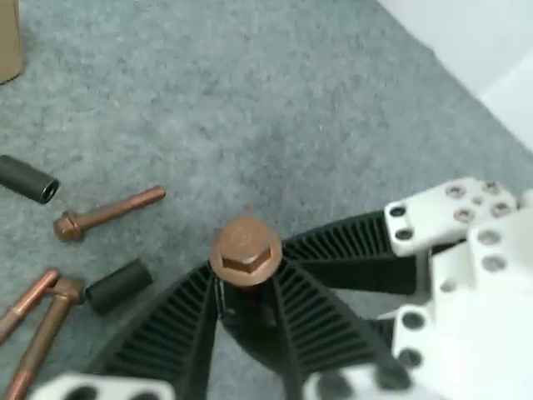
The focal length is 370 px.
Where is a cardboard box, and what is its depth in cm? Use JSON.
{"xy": [12, 54], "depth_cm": 26.0}
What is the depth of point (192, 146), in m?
0.31
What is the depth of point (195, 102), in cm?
33.9
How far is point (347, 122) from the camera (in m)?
0.41
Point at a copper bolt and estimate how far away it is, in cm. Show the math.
Pixel: (71, 227)
Edge pixels: (55, 230), (151, 203)
Size in pixels = √((151 − 55)² + (230 − 203)²) = 100 px
Actual size ≈ 6.5 cm
Depth = focal length × actual size ÷ size in pixels = 370 × 6.5 ÷ 100 = 24.1 cm
